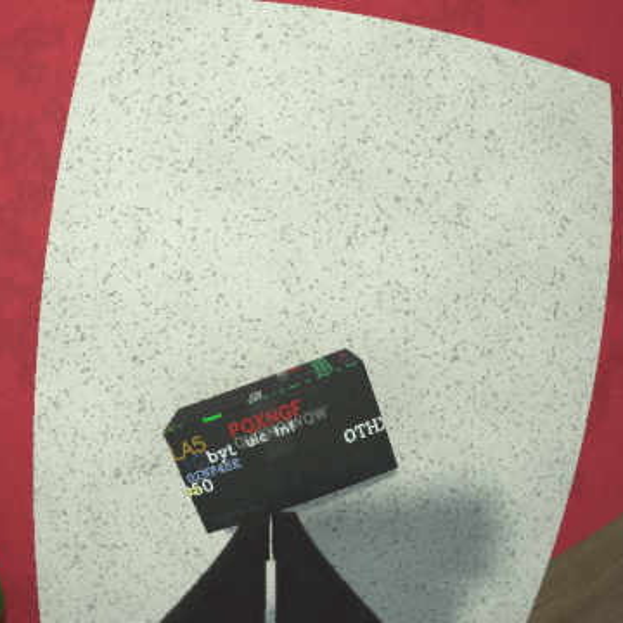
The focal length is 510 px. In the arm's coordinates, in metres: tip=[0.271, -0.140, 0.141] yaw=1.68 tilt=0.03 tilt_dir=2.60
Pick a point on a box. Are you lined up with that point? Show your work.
Box: pixel (281, 440)
Going straight down, the gripper lands at: (267, 442)
Error right in the picture ~ 0.005 m
Error up in the picture ~ 0.000 m
Picture right, in the arm's axes = (cos(yaw), sin(yaw)) = (cos(1.68), sin(1.68)) = (-0.109, 0.994)
Picture up, in the arm's axes = (-sin(yaw), cos(yaw)) = (-0.994, -0.109)
Move = error right * picture right + error up * picture up = 0.005 * (-0.109, 0.994) + 0.000 * (-0.994, -0.109) = (-0.001, 0.005) m
New position = tip + move = (0.271, -0.140) + (-0.001, 0.005) = (0.270, -0.135) m
Length of the move = sqrt((-0.001)**2 + 0.005**2) = 0.005 m
Lined up (within 0.02 m)? 0.005 < 0.02, so yes
